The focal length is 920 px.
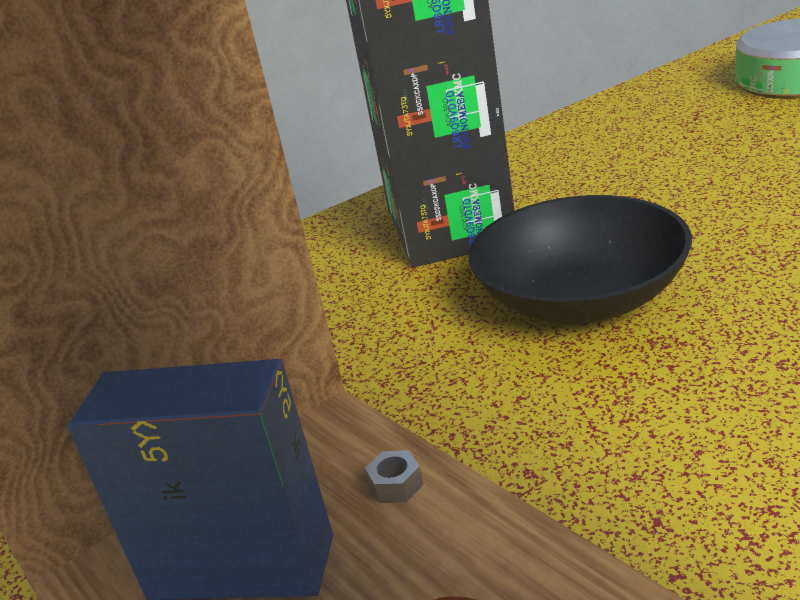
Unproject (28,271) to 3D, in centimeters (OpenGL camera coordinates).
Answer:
(-12.9, 1.0, -32.1)

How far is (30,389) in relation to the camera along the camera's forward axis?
33.4 cm

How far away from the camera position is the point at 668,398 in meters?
0.40

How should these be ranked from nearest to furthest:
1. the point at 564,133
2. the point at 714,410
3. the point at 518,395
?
the point at 714,410 < the point at 518,395 < the point at 564,133

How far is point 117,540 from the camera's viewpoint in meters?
0.37

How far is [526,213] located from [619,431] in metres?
0.16

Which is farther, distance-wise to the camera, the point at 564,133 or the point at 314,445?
the point at 564,133

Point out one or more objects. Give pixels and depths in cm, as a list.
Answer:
- nut (397, 484): 35.6 cm
- bowl (580, 257): 50.9 cm

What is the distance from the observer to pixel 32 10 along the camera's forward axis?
11.69 inches

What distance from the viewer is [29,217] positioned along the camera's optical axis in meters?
0.32

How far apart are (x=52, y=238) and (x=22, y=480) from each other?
0.09 metres

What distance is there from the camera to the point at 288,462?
0.31 m

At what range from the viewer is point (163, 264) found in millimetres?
354

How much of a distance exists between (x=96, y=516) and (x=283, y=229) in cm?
13.8

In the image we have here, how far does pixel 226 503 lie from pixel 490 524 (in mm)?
99

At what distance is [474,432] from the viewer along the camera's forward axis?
0.41 metres

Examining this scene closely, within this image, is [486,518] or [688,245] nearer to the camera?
[486,518]

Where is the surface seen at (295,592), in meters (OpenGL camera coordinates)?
(-0.037, -0.104, -0.327)
